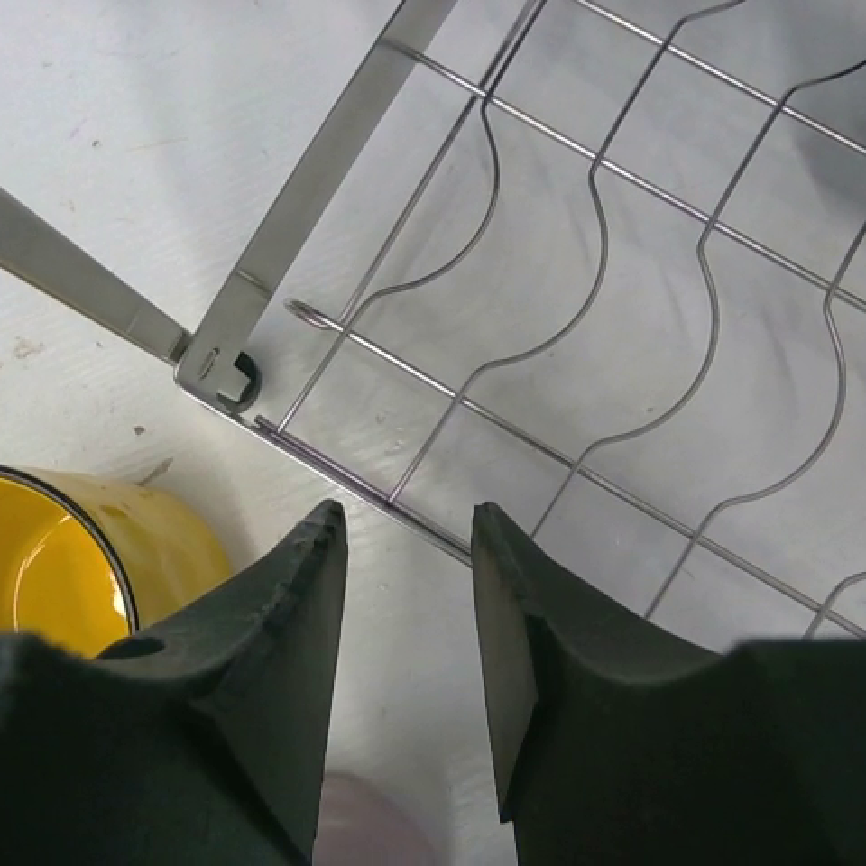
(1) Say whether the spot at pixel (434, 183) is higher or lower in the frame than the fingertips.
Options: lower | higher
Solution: higher
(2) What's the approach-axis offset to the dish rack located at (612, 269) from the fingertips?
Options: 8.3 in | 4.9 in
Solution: 4.9 in
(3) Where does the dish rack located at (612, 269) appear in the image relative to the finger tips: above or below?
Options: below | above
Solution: above
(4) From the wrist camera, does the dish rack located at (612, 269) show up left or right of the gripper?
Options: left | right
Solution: right
